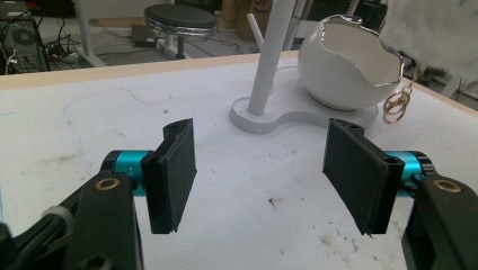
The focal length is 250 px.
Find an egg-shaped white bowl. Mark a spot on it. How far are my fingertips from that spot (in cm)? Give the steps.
Where the fingertips would meet: at (260, 151), depth ≈ 11.4 cm
Egg-shaped white bowl: at (351, 69), depth ≈ 27.5 cm
Ahead = object depth − fingertip depth = 27.5 − 11.4 = 16.1 cm
Right of the fingertips ≈ 11.7 cm
Down from the fingertips ≈ -8.2 cm
Distance = √(ahead² + right² + down²) = √(16.1² + 11.7² + (-8.2)²) = 21.5 cm
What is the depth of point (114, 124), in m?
0.25
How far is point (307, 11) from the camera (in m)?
2.29
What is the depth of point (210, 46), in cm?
228.7
